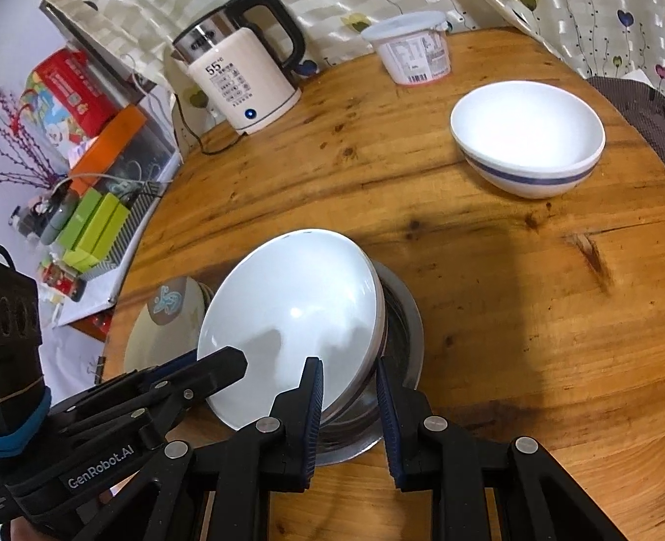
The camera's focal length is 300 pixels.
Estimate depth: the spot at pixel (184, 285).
It's about 11.2in away.
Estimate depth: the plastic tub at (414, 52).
It's about 11.6in away.
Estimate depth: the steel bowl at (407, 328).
It's about 5.9in away.
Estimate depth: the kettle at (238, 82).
It's about 16.2in away.
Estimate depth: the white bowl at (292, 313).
It's about 7.2in away.
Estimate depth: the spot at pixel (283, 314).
It's about 7.2in away.
